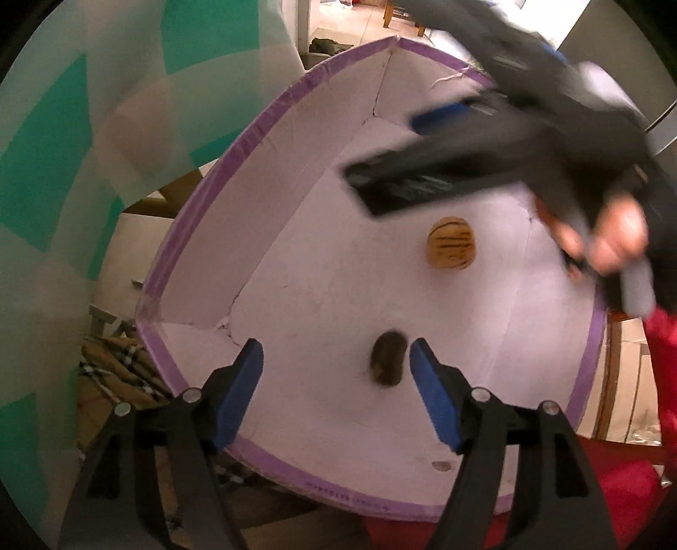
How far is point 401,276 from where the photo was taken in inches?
8.19

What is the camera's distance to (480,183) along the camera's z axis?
67 mm

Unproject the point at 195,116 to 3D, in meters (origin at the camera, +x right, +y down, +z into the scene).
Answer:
(-0.090, -0.102, 0.123)

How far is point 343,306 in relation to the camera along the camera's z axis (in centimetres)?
19.8

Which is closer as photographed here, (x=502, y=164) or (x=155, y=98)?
(x=502, y=164)

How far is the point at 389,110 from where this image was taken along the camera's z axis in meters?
0.22

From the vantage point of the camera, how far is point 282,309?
0.632 ft

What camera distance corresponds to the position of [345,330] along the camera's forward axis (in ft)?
0.64

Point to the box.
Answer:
(296,262)

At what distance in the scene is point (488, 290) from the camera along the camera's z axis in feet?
0.69

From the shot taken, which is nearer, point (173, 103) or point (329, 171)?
point (173, 103)

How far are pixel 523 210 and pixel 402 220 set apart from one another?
0.519 feet

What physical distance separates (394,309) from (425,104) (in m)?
0.20

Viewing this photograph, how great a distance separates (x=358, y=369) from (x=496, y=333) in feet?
0.43

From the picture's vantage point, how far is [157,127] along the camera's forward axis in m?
0.11

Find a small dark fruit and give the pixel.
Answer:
[387,358]

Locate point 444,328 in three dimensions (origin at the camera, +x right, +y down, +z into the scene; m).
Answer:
(0.089, 0.041, 0.201)

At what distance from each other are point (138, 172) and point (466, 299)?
266 mm

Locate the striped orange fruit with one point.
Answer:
(452, 248)

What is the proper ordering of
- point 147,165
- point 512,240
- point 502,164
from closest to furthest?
point 502,164
point 147,165
point 512,240
